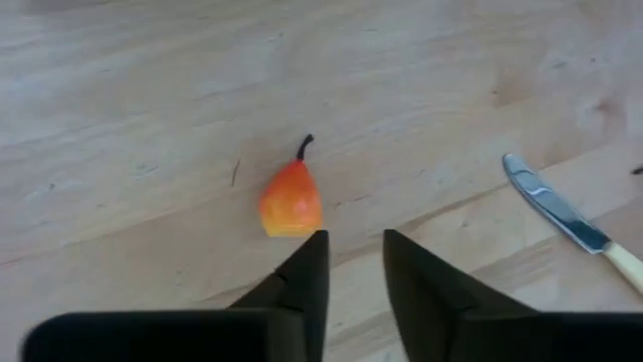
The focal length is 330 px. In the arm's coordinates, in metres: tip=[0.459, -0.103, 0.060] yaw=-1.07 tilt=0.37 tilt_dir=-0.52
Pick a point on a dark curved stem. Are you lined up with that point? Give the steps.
Dark curved stem: pixel (308, 139)
Where the gripper would land: (318, 213)
Gap right in the image ≈ 0.002 m
Gap up in the image ≈ 0.032 m
Image right, in the arm's axes = (cos(yaw), sin(yaw)) = (cos(-1.07), sin(-1.07)) = (0.480, -0.877)
Image up, in the arm's axes = (-sin(yaw), cos(yaw)) = (0.877, 0.480)
Move = gap right · image right + gap up · image up = 0.002 · (0.480, -0.877) + 0.032 · (0.877, 0.480) = (0.029, 0.014) m
Goal = tip + move = (0.459, -0.103) + (0.029, 0.014) = (0.488, -0.089) m
Distance to move = √(0.029² + 0.014²) = 0.032 m
Lined up (within 0.02 m)? 0.032 ≥ 0.02, so no
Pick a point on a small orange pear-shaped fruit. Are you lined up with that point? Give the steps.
Small orange pear-shaped fruit: pixel (291, 204)
Where the gripper would land: (318, 213)
Gap right in the image ≈ -0.012 m
Gap up in the image ≈ 0.004 m
Image right, in the arm's axes = (cos(yaw), sin(yaw)) = (cos(-1.07), sin(-1.07)) = (0.480, -0.877)
Image up, in the arm's axes = (-sin(yaw), cos(yaw)) = (0.877, 0.480)
Move = gap right · image right + gap up · image up = -0.012 · (0.480, -0.877) + 0.004 · (0.877, 0.480) = (-0.002, 0.012) m
Goal = tip + move = (0.459, -0.103) + (-0.002, 0.012) = (0.457, -0.091) m
Distance to move = √((-0.002)² + 0.012²) = 0.012 m
Lined up (within 0.02 m)? 0.012 < 0.02, so yes
